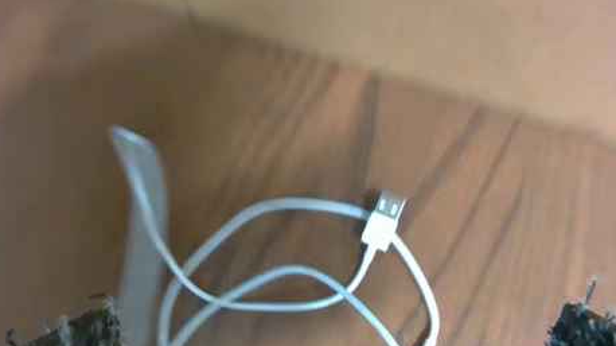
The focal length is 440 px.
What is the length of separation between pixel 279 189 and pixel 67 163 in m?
0.12

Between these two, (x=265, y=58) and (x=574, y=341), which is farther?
(x=265, y=58)

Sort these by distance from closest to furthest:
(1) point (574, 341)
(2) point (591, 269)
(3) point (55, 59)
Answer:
(1) point (574, 341) → (2) point (591, 269) → (3) point (55, 59)

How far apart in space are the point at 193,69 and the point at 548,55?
18.4 cm

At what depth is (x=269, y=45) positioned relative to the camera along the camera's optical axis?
0.837ft

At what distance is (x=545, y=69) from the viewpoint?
20.5 centimetres

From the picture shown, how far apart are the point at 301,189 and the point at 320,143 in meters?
0.03

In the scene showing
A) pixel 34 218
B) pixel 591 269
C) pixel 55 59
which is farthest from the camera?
pixel 55 59

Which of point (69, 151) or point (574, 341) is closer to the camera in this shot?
point (574, 341)

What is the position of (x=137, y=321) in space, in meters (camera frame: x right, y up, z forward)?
(-0.079, -0.069, 0.203)

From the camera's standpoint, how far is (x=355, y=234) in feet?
0.69

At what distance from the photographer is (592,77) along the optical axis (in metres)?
0.20

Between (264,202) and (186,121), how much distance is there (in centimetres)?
6.4

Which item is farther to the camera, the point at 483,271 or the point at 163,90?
the point at 163,90

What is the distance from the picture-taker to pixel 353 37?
0.23m

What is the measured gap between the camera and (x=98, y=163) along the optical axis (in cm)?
23.5

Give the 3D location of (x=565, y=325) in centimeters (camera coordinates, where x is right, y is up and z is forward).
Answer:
(5.4, -3.2, 8.8)

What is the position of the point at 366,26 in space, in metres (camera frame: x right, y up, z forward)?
(0.030, 0.075, 0.226)

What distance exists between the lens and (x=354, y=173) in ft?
0.73

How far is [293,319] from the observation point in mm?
199

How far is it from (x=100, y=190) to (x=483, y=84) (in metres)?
0.21

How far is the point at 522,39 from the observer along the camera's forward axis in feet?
0.65

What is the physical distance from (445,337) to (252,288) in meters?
0.09
